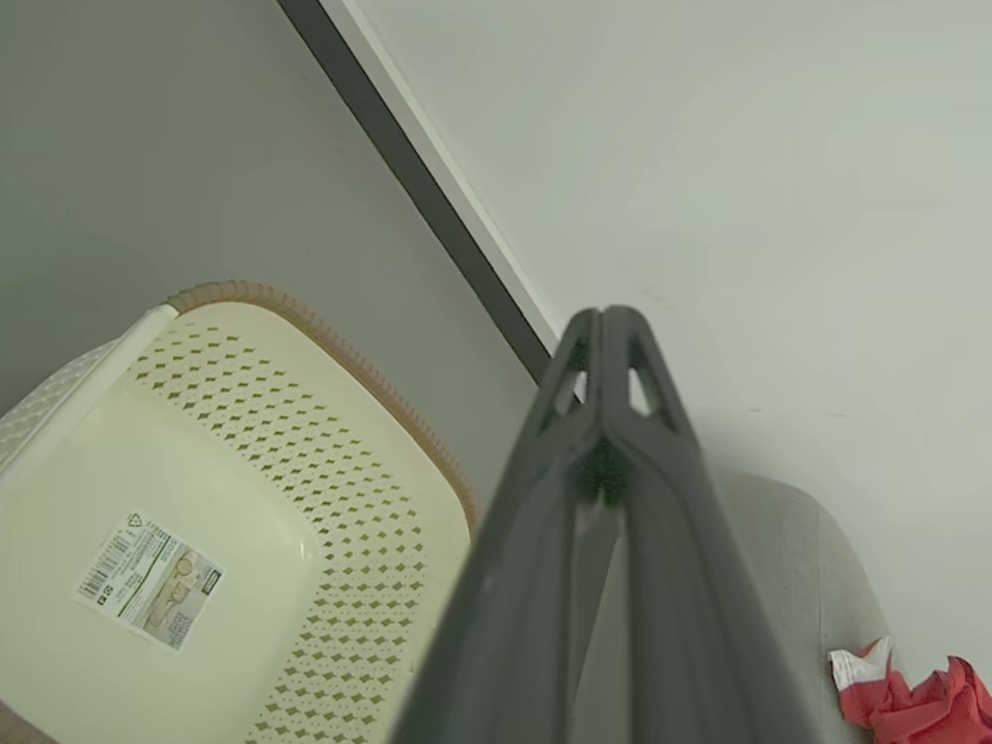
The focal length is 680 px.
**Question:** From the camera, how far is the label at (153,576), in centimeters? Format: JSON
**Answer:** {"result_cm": 44.0}

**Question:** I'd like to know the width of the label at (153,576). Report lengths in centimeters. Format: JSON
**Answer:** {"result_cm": 7.9}

